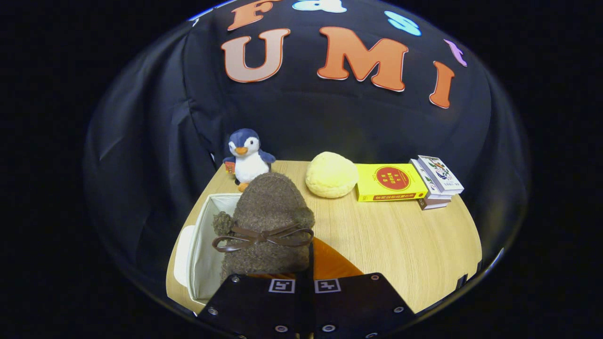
proximity winner the wooden table at (x=405, y=245) vs point (x=195, y=80): the wooden table at (x=405, y=245)
the plush penguin at (x=247, y=157) range from camera: 47 centimetres
the open storage box at (x=200, y=245) distance to camera: 19 centimetres
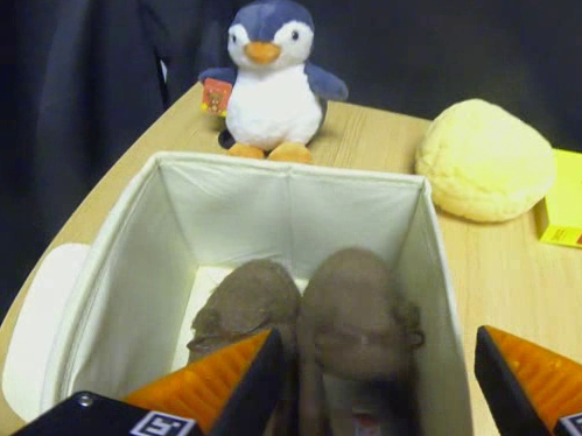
proximity winner the yellow bun-shaped toy at (x=484, y=161) vs the white fabric storage box at (x=155, y=236): the white fabric storage box
the plush penguin at (x=273, y=78) range from camera: 41 centimetres
point (x=200, y=36) distance to camera: 76 centimetres
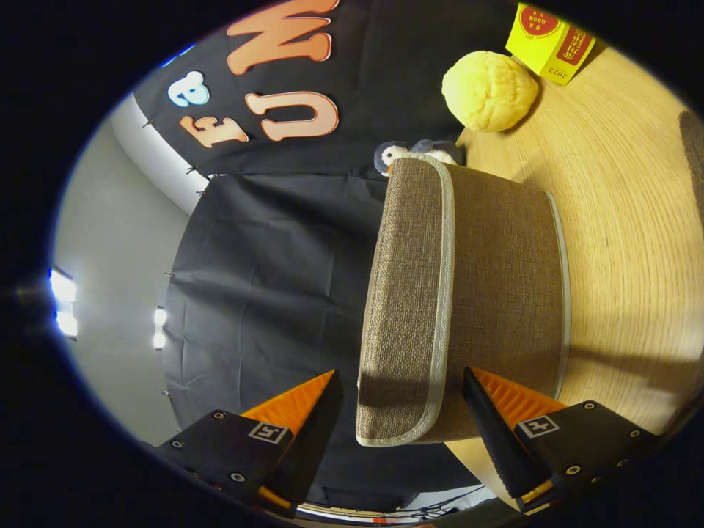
proximity winner the storage box at (x=506, y=293) vs point (x=520, y=204): the storage box at (x=506, y=293)
point (x=559, y=333) range from camera: 13 centimetres
point (x=474, y=309) distance to camera: 14 centimetres
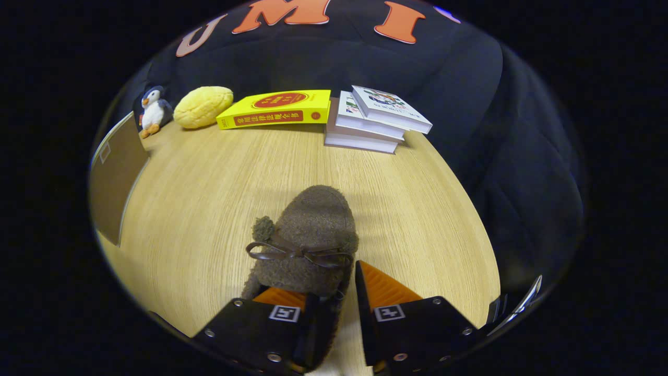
proximity winner point (x=237, y=271) vs the light wooden table at (x=209, y=198): point (x=237, y=271)
the thin dark bow at (x=300, y=254) range from camera: 11 centimetres
point (x=212, y=151) distance to camera: 26 centimetres
